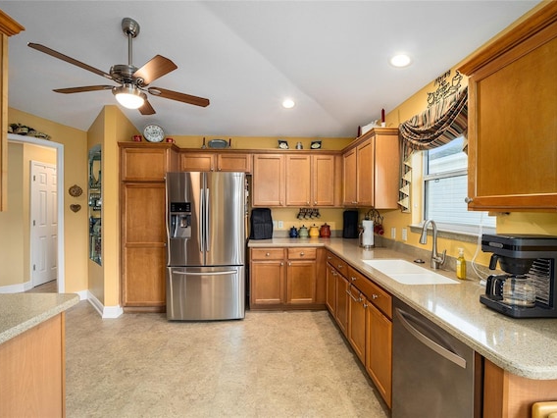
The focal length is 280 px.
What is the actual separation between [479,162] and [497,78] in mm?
402

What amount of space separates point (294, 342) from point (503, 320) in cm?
198

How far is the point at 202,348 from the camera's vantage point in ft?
8.86

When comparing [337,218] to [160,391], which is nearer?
[160,391]

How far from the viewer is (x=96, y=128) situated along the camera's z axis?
366cm

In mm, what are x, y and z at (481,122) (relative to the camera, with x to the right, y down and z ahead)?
(1058, -453, 1450)

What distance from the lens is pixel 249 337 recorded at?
293cm

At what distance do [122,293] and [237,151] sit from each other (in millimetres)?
2379

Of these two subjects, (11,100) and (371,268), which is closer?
(371,268)

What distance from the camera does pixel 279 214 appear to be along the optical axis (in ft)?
13.9

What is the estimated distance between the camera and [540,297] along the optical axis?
4.16ft

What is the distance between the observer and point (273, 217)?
4234 millimetres

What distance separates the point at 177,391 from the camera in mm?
2079

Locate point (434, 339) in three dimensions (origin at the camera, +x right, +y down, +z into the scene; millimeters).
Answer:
(730, 607, 1296)

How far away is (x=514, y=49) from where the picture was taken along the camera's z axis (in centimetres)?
124

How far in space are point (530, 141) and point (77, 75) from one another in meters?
3.65

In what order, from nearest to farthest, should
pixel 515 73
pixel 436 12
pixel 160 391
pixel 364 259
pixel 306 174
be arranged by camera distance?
pixel 515 73 < pixel 436 12 < pixel 160 391 < pixel 364 259 < pixel 306 174

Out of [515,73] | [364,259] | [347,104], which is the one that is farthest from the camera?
[347,104]

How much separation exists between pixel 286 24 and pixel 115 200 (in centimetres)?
277

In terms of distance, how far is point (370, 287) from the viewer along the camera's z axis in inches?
80.4

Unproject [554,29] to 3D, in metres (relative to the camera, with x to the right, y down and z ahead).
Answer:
(1.07, -0.69, 1.08)

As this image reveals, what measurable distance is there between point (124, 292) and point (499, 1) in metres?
4.36
